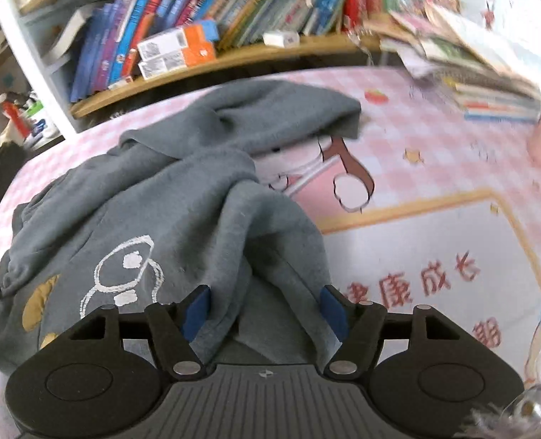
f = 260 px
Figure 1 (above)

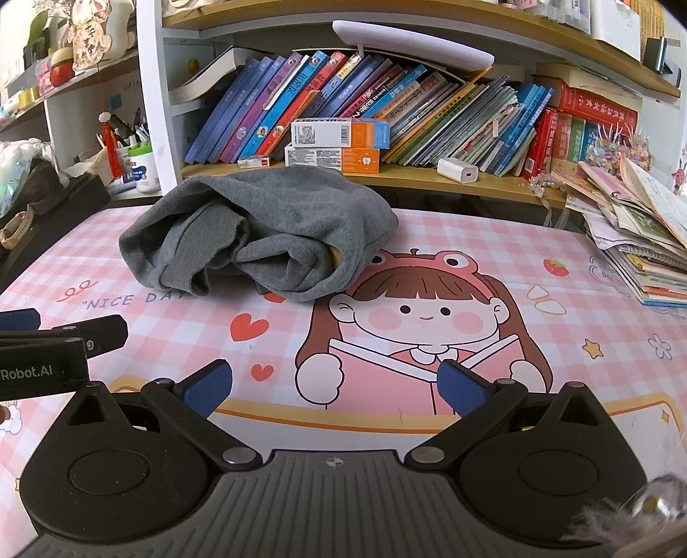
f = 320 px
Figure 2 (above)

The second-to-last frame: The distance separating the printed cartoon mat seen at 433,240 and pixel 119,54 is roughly 24.0 inches.
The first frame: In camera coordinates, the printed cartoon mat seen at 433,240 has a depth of 7.9 inches.
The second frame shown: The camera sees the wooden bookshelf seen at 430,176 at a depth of 18.1 inches.
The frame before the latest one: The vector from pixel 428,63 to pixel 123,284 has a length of 18.8 inches.
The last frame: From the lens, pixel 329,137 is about 17.2 inches away.
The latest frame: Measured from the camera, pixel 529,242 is 15.0 inches away.
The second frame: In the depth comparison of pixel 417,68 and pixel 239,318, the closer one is pixel 239,318.
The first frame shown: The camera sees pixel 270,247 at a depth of 6.5 inches.
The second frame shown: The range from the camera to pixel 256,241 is 10.5 inches.
